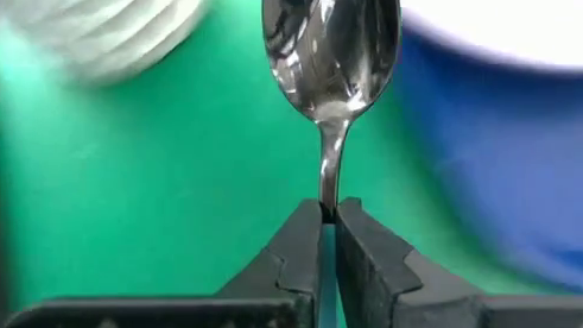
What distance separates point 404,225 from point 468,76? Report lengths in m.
0.095 m
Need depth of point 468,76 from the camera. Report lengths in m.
0.221 m
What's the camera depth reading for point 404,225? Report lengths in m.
0.203 m
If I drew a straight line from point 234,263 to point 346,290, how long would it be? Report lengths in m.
0.131 m
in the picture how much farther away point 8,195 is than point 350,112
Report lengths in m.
0.129 m
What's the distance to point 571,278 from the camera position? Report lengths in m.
0.174 m
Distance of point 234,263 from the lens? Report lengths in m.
0.206 m
